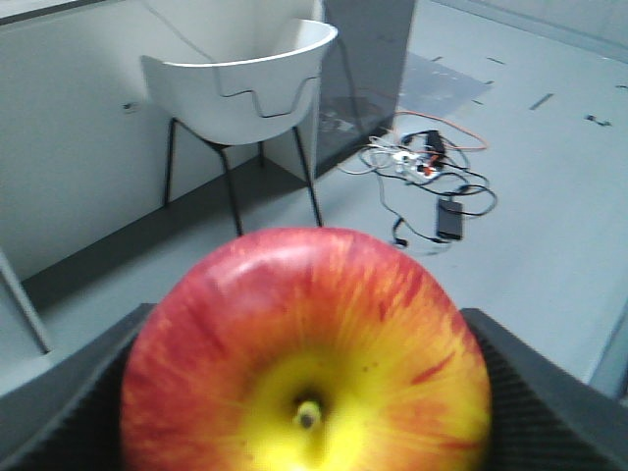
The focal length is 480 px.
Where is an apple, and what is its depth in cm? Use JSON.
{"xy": [308, 348], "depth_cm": 8.9}
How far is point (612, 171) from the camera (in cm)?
226.8
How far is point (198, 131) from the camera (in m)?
1.46
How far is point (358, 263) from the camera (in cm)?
9.5
